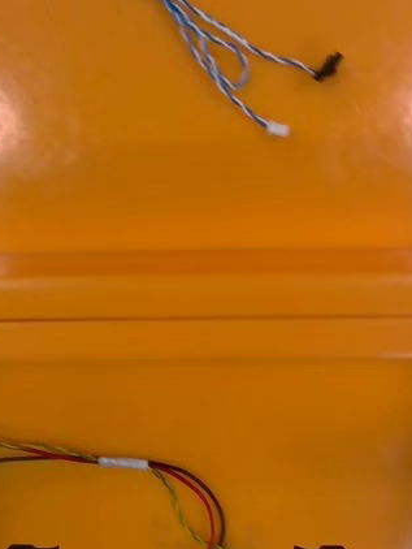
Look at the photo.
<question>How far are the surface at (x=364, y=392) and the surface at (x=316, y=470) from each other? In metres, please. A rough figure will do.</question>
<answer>around 0.05m</answer>
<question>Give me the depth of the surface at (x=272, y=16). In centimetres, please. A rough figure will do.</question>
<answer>around 23cm</answer>
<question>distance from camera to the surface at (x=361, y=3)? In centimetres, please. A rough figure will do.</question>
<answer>around 23cm</answer>
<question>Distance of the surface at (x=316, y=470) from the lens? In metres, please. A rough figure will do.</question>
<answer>around 0.25m</answer>
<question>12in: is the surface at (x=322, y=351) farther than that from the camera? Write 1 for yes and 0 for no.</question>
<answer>0</answer>
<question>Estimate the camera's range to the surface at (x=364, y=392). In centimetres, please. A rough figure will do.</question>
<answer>around 25cm</answer>
